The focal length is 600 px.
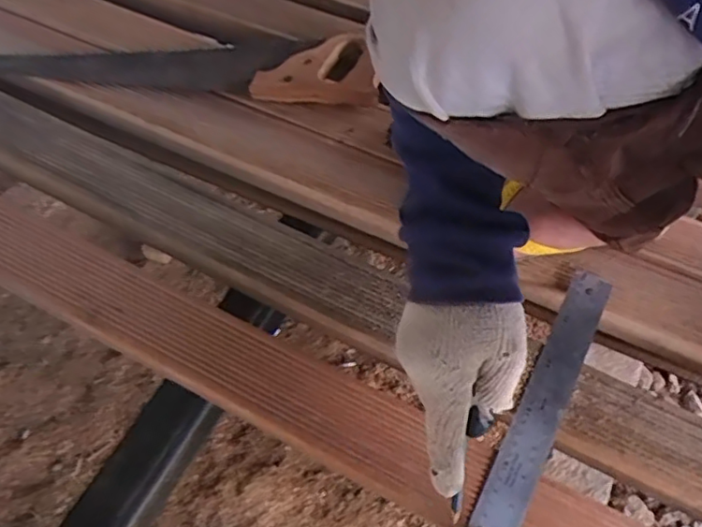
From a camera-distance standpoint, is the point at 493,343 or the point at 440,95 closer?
the point at 440,95

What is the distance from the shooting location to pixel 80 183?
26.66 inches

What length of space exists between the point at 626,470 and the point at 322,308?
29.4 cm

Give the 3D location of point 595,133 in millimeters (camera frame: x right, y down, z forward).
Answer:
(101, -54, 239)

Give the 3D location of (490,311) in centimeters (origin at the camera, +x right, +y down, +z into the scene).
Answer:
(9.4, 3.2, 39.2)

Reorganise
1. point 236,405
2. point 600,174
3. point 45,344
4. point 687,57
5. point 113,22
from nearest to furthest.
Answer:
point 687,57 < point 600,174 < point 236,405 < point 113,22 < point 45,344

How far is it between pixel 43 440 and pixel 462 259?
147.1 centimetres

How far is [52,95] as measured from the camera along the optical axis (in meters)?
0.765

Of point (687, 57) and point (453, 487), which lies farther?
point (453, 487)

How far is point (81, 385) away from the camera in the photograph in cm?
161.5

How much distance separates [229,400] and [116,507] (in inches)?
8.04

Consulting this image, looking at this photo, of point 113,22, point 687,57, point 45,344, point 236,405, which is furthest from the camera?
point 45,344

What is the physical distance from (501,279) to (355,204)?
0.251 meters

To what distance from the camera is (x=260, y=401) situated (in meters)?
0.522

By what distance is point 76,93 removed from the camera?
750mm

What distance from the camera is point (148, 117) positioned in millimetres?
713

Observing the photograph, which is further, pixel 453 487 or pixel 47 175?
pixel 47 175

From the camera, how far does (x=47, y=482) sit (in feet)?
4.873

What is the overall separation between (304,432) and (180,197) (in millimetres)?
291

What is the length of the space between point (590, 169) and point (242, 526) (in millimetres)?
1330

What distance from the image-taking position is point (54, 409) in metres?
1.575

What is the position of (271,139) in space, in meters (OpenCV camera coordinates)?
(-0.085, -0.137, 0.675)

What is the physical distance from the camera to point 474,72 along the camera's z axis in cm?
22.9
